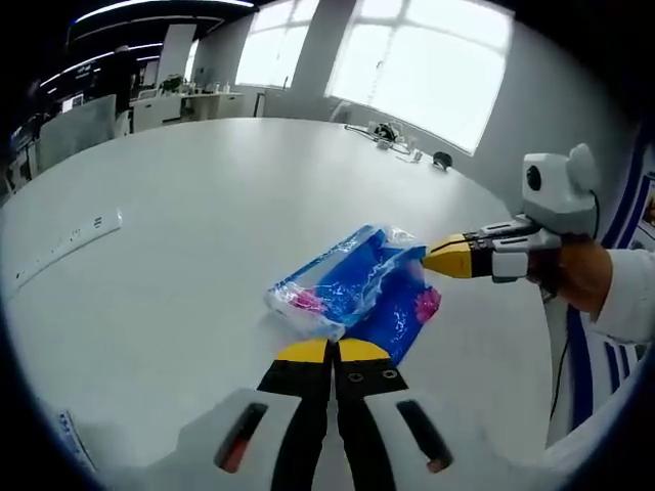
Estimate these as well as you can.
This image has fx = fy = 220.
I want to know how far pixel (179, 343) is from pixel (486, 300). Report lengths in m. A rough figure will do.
Roughly 0.36 m.
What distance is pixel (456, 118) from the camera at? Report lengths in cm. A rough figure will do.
Maybe 147 cm.
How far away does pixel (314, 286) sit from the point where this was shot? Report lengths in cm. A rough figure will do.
15 cm from the camera.
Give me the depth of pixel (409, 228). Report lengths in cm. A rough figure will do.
It's 34 cm away.
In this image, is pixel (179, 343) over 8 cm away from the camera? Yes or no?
yes
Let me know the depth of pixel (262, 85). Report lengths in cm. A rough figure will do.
Somewhere near 265 cm.
